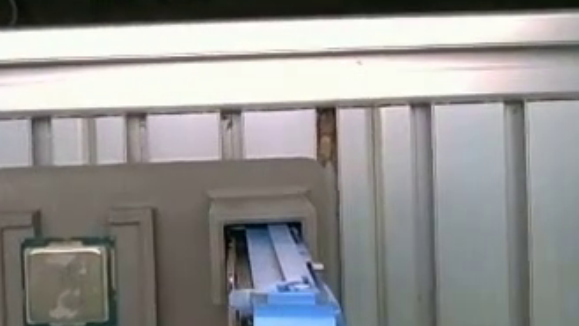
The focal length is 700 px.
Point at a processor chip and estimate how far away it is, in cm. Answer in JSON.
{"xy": [69, 289], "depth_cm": 27.1}
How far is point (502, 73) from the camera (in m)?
0.294
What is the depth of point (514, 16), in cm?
29.2
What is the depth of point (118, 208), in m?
0.278
